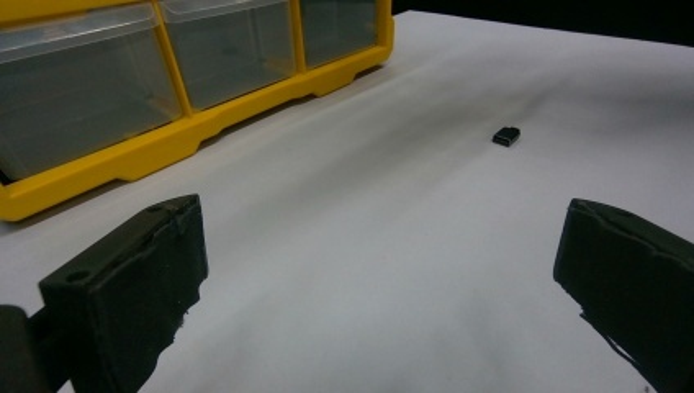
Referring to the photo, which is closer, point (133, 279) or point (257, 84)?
point (133, 279)

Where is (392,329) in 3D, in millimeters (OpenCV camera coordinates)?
(20, 60, 160)

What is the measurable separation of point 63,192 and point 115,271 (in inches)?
8.46

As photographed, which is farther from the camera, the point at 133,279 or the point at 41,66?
the point at 41,66

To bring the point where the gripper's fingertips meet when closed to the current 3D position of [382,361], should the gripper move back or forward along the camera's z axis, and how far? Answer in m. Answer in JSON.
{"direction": "forward", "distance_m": 0.035}

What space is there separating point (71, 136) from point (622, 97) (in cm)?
46.5

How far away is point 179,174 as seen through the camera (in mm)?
260

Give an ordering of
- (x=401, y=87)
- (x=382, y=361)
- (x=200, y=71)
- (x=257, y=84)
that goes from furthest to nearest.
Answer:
1. (x=401, y=87)
2. (x=257, y=84)
3. (x=200, y=71)
4. (x=382, y=361)

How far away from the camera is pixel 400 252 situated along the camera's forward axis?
195 millimetres

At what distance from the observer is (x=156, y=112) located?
0.856 feet

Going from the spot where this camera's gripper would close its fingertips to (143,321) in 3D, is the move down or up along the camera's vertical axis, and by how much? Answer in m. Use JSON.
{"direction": "down", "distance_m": 0.017}

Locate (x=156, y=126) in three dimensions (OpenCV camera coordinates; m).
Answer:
(-0.143, -0.053, 0.265)

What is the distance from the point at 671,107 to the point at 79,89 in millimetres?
477

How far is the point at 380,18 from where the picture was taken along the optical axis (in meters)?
0.40

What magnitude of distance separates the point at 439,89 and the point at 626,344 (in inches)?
13.10

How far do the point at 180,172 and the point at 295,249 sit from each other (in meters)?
0.12

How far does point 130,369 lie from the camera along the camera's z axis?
66 millimetres

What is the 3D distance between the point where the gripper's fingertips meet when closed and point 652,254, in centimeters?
6.8

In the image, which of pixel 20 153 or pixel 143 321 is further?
pixel 20 153

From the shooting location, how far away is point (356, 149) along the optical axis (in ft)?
0.92

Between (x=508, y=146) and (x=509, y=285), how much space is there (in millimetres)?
139

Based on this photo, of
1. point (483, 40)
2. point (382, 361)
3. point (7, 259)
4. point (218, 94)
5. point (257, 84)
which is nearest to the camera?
point (382, 361)

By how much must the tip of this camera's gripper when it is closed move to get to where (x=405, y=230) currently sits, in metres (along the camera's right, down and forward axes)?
(0.024, 0.012, 0.095)

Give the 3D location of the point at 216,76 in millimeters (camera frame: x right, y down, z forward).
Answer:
(-105, -97, 285)

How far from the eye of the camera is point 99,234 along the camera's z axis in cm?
21.1

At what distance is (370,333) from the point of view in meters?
0.16

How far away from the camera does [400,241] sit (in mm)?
202
